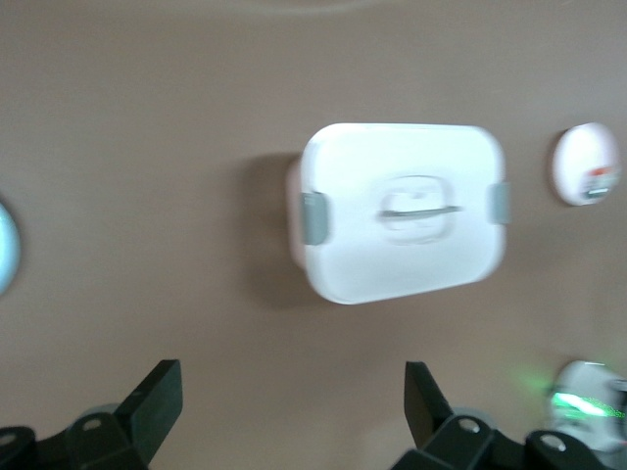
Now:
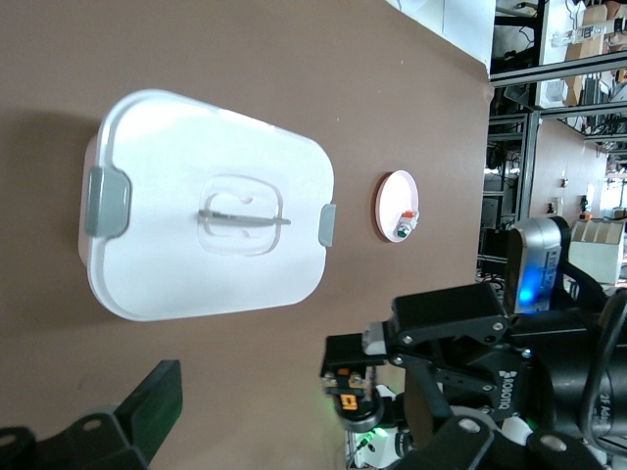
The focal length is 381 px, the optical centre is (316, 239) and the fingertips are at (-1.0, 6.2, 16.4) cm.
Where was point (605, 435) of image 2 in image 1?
out of view
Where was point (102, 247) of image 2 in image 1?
[317, 252]
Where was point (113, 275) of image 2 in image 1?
[327, 272]
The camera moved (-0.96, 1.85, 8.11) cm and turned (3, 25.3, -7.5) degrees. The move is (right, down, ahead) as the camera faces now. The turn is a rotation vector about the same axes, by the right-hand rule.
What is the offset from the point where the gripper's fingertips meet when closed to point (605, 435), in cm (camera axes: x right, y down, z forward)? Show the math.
In image 1: out of view, so can't triangulate
Depth: about 20.7 cm
Right of the camera: about 15.9 cm
Down from the camera: about 10.7 cm
Offset = (right, down, depth) - fingertips = (15.9, 10.7, 20.7) - (-1.0, 6.2, 16.4) = (16.9, 4.5, 4.3) cm
If I closed now, would that point be between the fingertips? no
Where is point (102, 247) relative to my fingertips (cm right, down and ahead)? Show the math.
In image 1: (317, 252)
Lens distortion: small
Without the rotation = (317, 252) rotated by (-3, -25.3, 7.5) degrees = (134, 263)
Parallax in x = 134 - 102 = 32 px
Pixels from centre = 134 - 316 = -182 px
Depth = (focal length * move right - pixels from centre * move ahead) / parallax = (381 * (-0.96) - (-182) * 8.11) / 32 = (-365.76 - (-1476.02)) / 32 = 1110.26 / 32 = 34.7 cm
Right of the camera: about -19.7 cm
Down from the camera: about 0.7 cm
Offset = (right, down, depth) - fingertips = (-19.7, 0.7, 34.7) - (-1.0, 6.2, 16.4) = (-18.7, -5.5, 18.3) cm
If I closed now, would that point be between the fingertips? no
